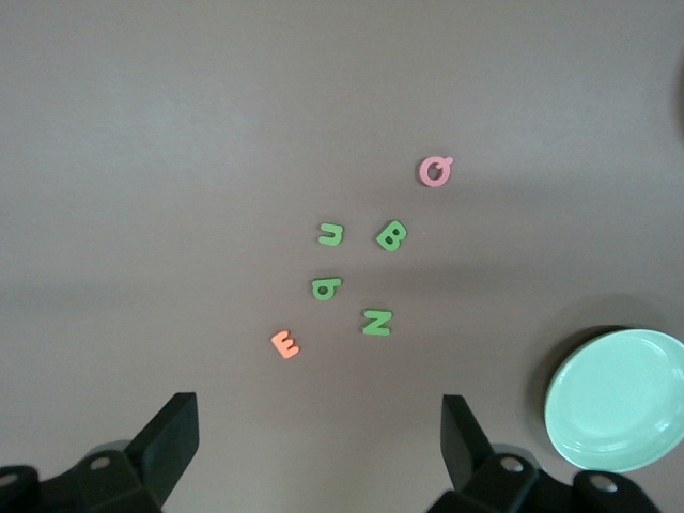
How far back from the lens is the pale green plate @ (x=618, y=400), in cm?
53.2 cm.

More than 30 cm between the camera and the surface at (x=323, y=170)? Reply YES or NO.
YES.

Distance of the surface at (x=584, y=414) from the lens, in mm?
534 mm.

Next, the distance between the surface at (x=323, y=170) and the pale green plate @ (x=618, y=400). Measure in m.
0.476 m.

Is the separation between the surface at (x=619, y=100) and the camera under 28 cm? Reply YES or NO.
NO.

